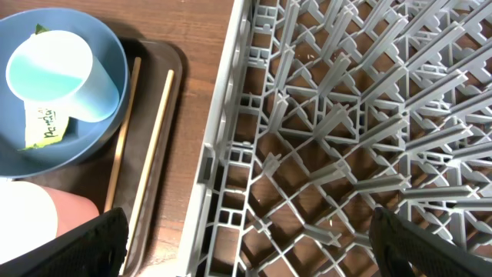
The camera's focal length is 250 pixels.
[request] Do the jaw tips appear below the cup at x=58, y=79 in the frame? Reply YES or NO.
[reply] YES.
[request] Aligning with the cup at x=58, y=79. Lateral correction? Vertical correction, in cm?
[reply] The alignment correction needed for the cup at x=58, y=79 in the end effector's frame is 19.9 centimeters to the left and 1.8 centimeters up.
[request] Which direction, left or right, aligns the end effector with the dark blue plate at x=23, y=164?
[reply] The side of the gripper that the dark blue plate at x=23, y=164 is on is the left.
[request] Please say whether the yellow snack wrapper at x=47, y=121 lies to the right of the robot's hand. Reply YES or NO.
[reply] NO
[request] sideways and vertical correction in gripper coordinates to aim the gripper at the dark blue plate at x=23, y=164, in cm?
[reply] The sideways and vertical offset from the gripper's axis to the dark blue plate at x=23, y=164 is 24.1 centimeters to the left and 6.7 centimeters down.
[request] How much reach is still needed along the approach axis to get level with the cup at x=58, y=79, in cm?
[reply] The remaining forward travel before the fingers are even with the cup at x=58, y=79 is 19.2 centimeters.
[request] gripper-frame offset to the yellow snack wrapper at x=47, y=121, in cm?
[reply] Using the gripper's own axes, the move from the fingertips to the yellow snack wrapper at x=47, y=121 is 23.1 centimeters to the left, 3.2 centimeters down and 19.7 centimeters forward.
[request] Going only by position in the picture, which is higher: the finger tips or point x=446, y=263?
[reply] The finger tips are higher in the picture.
